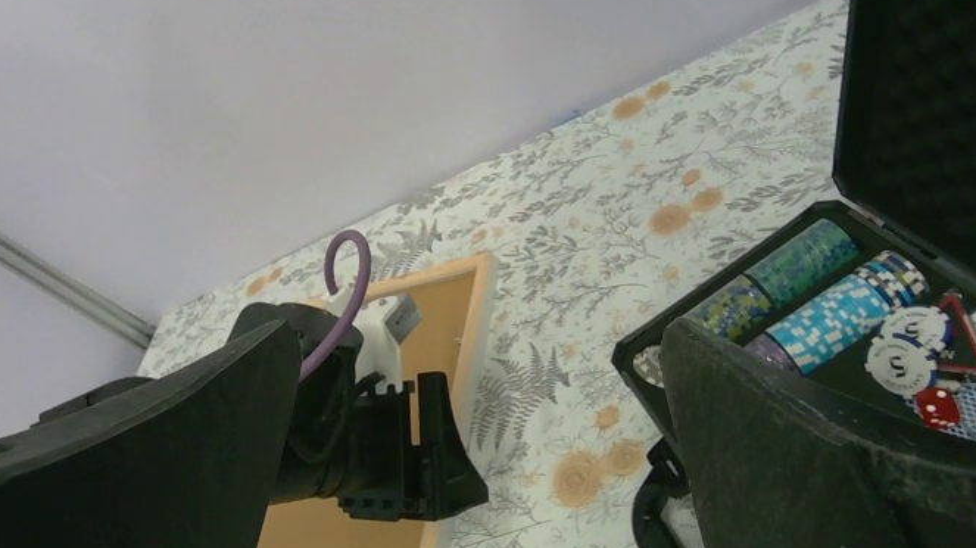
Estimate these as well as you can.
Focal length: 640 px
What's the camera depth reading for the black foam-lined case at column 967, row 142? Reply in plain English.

Roughly 0.366 m.

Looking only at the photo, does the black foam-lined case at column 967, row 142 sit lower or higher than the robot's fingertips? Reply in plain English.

The black foam-lined case at column 967, row 142 is higher in the photo.

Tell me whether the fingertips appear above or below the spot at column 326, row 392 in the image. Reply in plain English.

The fingertips appear above the spot at column 326, row 392 in the image.

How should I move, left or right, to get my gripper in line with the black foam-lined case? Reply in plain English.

The black foam-lined case? right.

